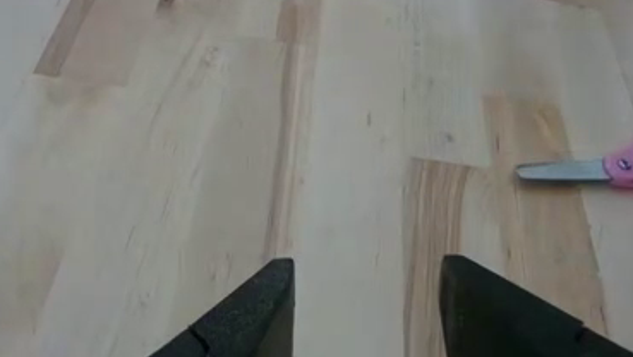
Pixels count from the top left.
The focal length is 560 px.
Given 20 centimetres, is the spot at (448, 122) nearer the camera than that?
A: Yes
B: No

B

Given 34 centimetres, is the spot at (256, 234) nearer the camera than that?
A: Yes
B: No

A

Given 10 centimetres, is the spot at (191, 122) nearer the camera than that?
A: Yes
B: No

B

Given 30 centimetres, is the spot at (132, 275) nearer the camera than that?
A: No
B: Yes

B

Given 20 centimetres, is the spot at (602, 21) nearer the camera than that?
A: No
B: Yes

A

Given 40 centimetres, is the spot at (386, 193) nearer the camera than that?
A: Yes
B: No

A

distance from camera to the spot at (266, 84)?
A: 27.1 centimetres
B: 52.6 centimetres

A

